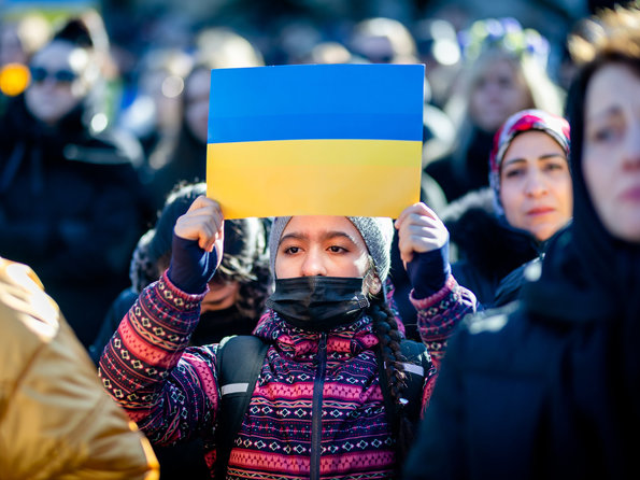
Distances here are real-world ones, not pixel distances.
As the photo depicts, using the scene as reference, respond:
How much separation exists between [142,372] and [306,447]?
0.57 metres

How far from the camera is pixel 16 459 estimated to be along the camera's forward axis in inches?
68.0

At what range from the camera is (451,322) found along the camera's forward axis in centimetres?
218

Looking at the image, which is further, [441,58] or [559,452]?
[441,58]

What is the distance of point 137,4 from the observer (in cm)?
1840

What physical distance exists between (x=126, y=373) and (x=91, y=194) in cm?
253

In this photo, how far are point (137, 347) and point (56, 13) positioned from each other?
9671mm

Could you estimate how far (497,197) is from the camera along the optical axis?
3.49m

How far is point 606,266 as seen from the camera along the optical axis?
1.67 metres

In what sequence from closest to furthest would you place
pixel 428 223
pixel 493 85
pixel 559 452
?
pixel 559 452, pixel 428 223, pixel 493 85

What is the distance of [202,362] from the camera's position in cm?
257

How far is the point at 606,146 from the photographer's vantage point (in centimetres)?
176

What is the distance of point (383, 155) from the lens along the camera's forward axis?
240 centimetres

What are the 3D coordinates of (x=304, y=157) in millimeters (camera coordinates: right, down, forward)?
(-49, -267, 2423)

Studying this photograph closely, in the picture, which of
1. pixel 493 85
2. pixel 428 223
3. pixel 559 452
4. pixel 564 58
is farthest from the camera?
pixel 564 58

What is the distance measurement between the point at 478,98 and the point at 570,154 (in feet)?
9.83

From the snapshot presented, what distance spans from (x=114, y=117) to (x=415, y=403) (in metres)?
6.60

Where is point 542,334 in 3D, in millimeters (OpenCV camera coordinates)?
(515, 218, 1734)

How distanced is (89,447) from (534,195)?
2.14 meters

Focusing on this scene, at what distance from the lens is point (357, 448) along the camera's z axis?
2356mm

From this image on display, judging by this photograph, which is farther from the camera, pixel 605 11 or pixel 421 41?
pixel 421 41

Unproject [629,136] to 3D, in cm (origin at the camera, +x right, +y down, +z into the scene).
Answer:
(70, -23, 169)

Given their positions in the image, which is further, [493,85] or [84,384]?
[493,85]
